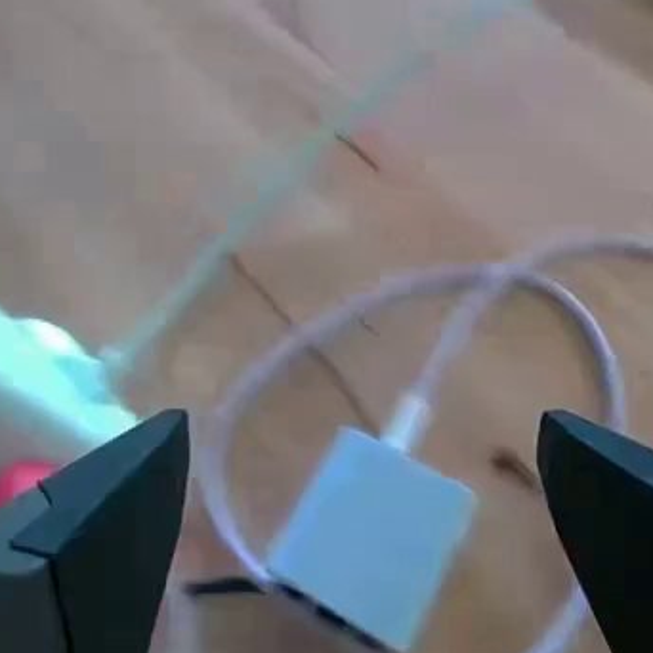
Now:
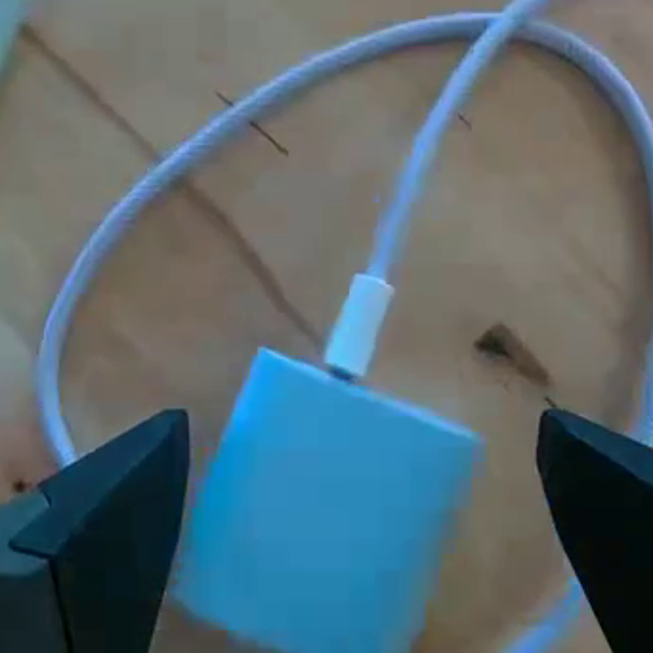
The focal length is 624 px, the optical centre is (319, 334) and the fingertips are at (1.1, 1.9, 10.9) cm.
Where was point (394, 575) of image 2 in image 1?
[413, 582]
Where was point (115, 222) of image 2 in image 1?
[266, 368]
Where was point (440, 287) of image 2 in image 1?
[467, 420]
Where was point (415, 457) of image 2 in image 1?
[433, 502]
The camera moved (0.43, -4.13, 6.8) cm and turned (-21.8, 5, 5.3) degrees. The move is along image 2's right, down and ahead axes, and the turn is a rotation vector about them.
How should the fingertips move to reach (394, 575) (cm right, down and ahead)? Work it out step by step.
Same point in image 1: (413, 582)
Lens distortion: small
Corrected for the turn = (413, 582) rotated by (21.8, -5, -5.3) degrees = (363, 325)
Shift in y = 325 - 575 = -250 px
Pixels from centre = 325 - 334 = -9 px
Depth = (focal length · move down - pixels from centre · move ahead) / shift = (624 · (-4.13) - (-9) · 6.8) / (-250) = (-2577.12 - (-61.2)) / (-250) = -2515.92 / (-250) = 10.1 cm
Right of the camera = (x - centre x) · depth / focal length = (394 - 319) · 10.1 / 624 = 1.2 cm
Down from the camera = (y - centre y) · depth / focal length = (575 - 334) · 10.1 / 624 = 3.9 cm
Offset = (right, down, depth) - fingertips = (1.2, 3.9, 10.1) - (1.1, 1.9, 10.9) = (0.1, 2.0, -0.8) cm
If I closed now, would that point be between the fingertips? maybe
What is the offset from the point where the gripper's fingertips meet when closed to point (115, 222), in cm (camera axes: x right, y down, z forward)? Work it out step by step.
Same point in image 1: (266, 368)
Lens distortion: small
Corrected for the turn = (266, 368) rotated by (21.8, -5, -5.3) degrees = (198, 130)
Shift in y = 130 - 222 = -92 px
Pixels from centre = 130 - 334 = -204 px
Depth = (focal length · move down - pixels from centre · move ahead) / shift = (624 · (-4.13) - (-204) · 6.8) / (-92) = (-2577.12 - (-1387.2)) / (-92) = -1189.92 / (-92) = 12.9 cm
Right of the camera = (x - centre x) · depth / focal length = (115 - 319) · 12.9 / 624 = -4.2 cm
Down from the camera = (y - centre y) · depth / focal length = (222 - 334) · 12.9 / 624 = -2.3 cm
Offset = (right, down, depth) - fingertips = (-4.2, -2.3, 12.9) - (1.1, 1.9, 10.9) = (-5.3, -4.2, 2.0) cm
If I closed now, would that point be between the fingertips? no
